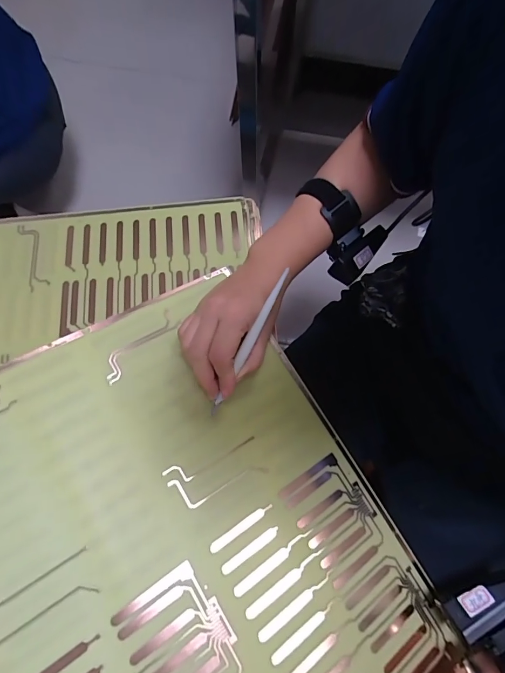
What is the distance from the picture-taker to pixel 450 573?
350 millimetres

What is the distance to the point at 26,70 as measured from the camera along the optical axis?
0.704 meters

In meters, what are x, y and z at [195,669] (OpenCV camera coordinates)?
(-0.044, 0.253, 0.282)

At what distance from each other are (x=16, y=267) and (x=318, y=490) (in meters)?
0.395

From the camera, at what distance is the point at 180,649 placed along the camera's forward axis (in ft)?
0.931

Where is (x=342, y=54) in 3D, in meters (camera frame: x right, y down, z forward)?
(0.257, -0.804, 1.057)

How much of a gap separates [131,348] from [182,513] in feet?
0.505

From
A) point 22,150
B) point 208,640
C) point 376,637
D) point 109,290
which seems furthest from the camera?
point 22,150

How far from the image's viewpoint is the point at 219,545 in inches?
12.33

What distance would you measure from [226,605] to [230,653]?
32 mm

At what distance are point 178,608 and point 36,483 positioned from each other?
150 mm

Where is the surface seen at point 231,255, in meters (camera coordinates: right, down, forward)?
(-0.024, -0.091, 0.420)

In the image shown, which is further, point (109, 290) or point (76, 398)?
point (109, 290)

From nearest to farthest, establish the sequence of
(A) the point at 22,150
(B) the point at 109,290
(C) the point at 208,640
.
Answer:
(C) the point at 208,640 → (B) the point at 109,290 → (A) the point at 22,150

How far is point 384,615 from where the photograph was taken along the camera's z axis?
32.6 centimetres

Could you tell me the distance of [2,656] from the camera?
10.24 inches

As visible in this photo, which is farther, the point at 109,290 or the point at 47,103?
the point at 47,103

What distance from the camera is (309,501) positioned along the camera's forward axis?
342 mm

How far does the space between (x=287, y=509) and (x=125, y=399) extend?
17.7cm

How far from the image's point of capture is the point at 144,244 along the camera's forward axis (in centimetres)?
42.2

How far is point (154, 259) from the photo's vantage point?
0.413 m

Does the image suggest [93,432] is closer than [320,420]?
Yes

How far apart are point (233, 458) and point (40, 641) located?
187 millimetres
